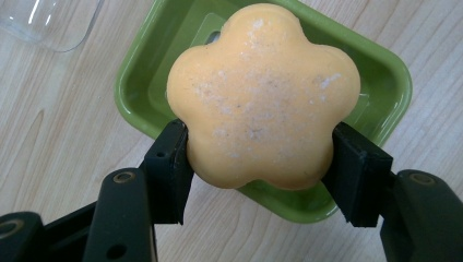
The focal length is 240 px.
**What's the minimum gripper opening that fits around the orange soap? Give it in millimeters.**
54

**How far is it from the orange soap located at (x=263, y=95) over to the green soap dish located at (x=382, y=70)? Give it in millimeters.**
78

